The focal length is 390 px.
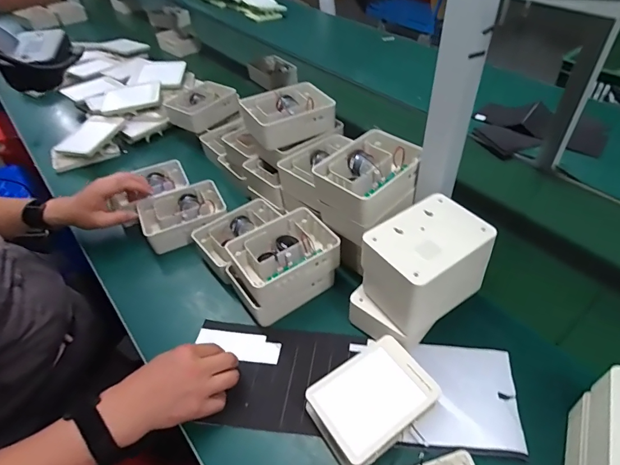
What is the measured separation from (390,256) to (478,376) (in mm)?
214

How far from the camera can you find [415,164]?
525 mm

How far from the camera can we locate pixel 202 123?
2.980ft

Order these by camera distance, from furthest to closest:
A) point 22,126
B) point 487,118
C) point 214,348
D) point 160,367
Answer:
1. point 22,126
2. point 487,118
3. point 214,348
4. point 160,367

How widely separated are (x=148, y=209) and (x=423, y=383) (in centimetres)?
55.9

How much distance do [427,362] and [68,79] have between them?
1252 mm

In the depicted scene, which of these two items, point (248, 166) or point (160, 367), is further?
point (248, 166)

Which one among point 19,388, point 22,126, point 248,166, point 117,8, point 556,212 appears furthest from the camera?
point 117,8

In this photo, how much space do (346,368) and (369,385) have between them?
0.112 feet

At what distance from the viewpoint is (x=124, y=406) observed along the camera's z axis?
437 mm

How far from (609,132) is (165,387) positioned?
1083 mm

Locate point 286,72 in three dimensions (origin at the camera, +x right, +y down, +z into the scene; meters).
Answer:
(-0.066, -0.492, 1.202)

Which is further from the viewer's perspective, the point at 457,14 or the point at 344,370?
the point at 344,370

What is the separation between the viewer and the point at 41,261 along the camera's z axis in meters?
0.727

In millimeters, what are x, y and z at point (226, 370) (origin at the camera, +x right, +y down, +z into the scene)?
(-100, 170, 490)

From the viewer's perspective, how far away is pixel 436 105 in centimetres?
45.1

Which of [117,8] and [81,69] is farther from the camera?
[117,8]

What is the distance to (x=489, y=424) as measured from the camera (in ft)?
1.456

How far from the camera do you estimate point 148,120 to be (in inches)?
38.98

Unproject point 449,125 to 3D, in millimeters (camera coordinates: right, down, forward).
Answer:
(170, -129, 456)

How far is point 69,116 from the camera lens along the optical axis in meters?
1.304

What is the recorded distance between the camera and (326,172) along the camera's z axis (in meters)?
0.549

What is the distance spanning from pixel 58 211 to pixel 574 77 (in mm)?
965
